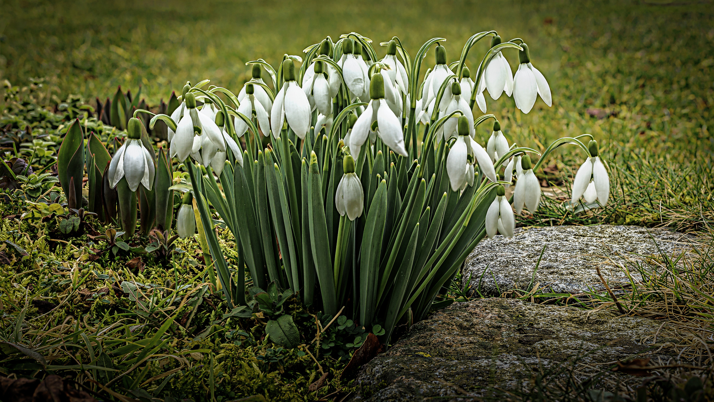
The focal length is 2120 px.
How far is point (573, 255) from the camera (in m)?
1.039
